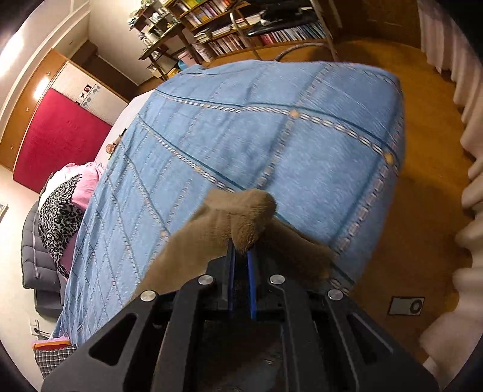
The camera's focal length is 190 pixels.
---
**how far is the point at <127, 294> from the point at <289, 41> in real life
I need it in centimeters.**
Around 217.4 centimetres, point to point.

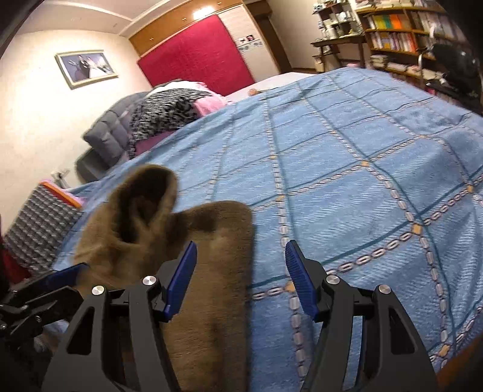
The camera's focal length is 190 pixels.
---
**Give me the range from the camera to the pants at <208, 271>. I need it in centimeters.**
That's 14.8 centimetres.

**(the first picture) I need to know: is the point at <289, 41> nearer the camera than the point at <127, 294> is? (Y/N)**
N.

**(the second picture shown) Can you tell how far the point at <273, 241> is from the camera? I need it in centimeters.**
19.3 centimetres from the camera.

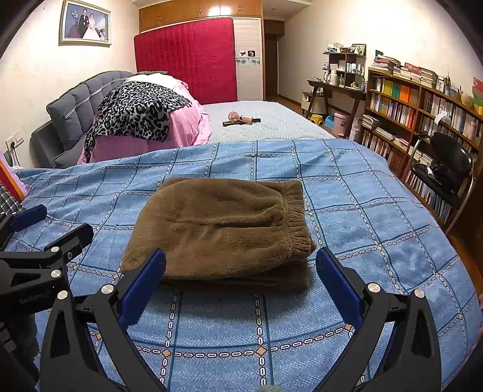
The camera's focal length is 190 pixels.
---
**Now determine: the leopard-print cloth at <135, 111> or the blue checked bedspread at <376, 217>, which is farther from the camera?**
The leopard-print cloth.

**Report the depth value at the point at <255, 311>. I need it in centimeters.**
About 23.6 centimetres from the camera.

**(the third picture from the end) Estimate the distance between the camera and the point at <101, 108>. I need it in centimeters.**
I'd say 252.6 centimetres.

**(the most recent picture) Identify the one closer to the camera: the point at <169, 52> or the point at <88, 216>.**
The point at <88, 216> is nearer the lens.

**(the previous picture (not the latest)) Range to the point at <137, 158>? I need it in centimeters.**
Its depth is about 75.5 centimetres.

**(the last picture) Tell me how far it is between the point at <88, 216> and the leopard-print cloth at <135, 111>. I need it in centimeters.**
~69.2 centimetres

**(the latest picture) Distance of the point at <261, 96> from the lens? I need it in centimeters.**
About 341.7 centimetres.

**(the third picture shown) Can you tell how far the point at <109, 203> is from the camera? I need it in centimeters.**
Its depth is about 43.5 centimetres.

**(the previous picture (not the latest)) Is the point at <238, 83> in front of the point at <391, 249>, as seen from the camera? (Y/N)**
N.

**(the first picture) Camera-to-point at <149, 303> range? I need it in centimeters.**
6.0 centimetres from the camera.

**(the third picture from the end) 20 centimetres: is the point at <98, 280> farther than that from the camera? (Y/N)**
Y.

